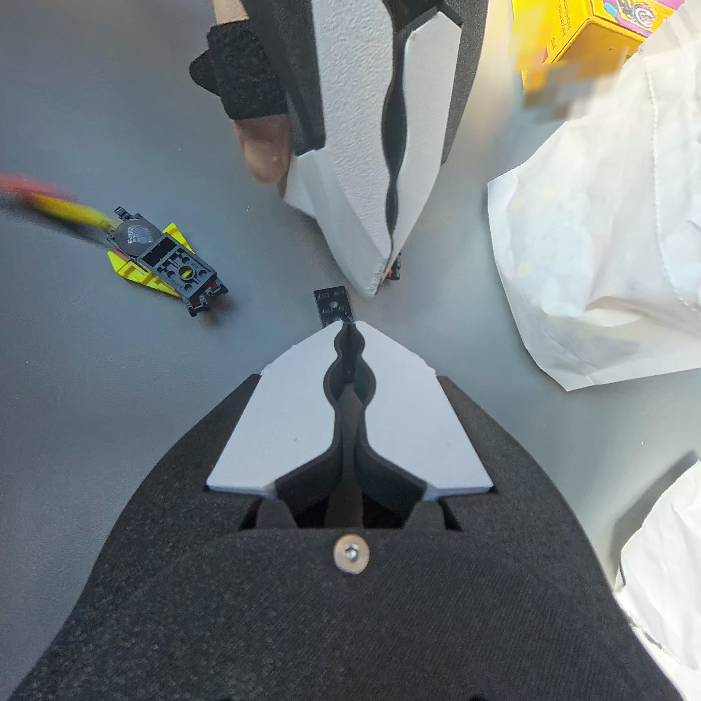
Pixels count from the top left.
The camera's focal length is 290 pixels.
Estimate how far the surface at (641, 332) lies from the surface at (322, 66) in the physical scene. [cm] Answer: around 15.0 cm
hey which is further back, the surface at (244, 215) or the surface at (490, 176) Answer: the surface at (490, 176)
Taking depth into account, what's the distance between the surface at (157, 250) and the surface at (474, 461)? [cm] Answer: around 13.4 cm
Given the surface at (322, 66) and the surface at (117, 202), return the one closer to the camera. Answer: the surface at (322, 66)
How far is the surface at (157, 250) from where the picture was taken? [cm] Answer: around 11.7 cm
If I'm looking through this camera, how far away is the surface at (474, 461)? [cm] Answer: around 6.9 cm
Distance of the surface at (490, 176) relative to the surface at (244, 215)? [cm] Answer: around 15.3 cm
